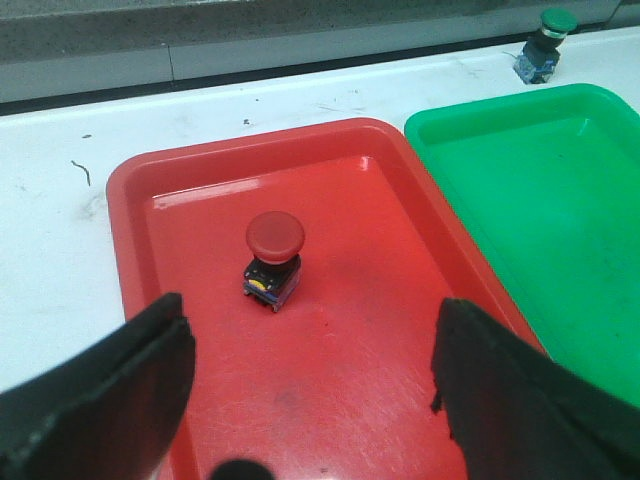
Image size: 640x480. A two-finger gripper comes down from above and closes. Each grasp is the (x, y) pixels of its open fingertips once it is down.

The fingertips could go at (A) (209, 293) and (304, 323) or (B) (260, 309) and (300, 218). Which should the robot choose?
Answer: B

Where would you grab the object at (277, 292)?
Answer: [[230, 257], [316, 260]]

